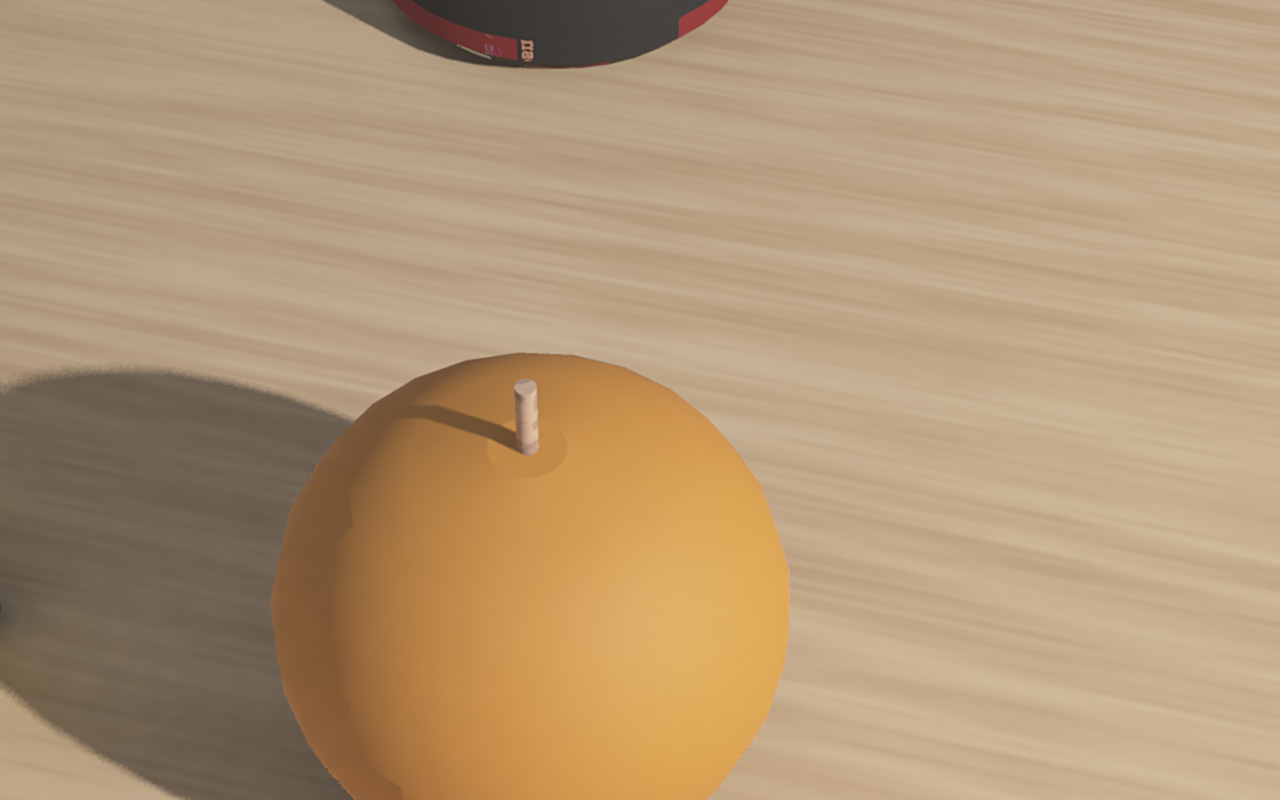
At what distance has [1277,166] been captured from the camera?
359 mm

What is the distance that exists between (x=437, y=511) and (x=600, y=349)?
103mm

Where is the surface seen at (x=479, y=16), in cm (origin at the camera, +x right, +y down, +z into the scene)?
(-2.9, -7.0, 36.2)

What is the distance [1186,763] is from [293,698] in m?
0.122

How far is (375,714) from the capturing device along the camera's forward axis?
0.735 feet

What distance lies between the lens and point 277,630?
239 millimetres

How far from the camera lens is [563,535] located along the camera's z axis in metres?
0.222

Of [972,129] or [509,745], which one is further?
[972,129]

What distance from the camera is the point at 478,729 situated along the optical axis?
0.722 feet

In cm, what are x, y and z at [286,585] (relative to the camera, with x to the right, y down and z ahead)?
(-4.2, 2.2, 23.6)

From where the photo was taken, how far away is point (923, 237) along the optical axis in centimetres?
34.4

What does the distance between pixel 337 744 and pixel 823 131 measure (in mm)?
174

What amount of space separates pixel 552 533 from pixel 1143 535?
4.55 inches

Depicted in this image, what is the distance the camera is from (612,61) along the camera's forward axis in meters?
0.372

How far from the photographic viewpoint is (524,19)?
0.360 metres

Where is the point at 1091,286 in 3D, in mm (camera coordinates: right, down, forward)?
(77, -19, 336)

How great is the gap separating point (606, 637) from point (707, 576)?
0.049 ft

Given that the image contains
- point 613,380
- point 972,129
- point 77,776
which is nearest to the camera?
point 613,380

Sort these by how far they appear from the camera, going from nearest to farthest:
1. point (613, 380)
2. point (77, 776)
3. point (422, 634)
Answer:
point (422, 634) → point (613, 380) → point (77, 776)

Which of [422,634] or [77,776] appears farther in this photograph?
[77,776]

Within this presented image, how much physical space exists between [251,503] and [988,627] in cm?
11.2

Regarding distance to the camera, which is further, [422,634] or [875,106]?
[875,106]

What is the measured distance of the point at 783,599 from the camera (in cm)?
24.1
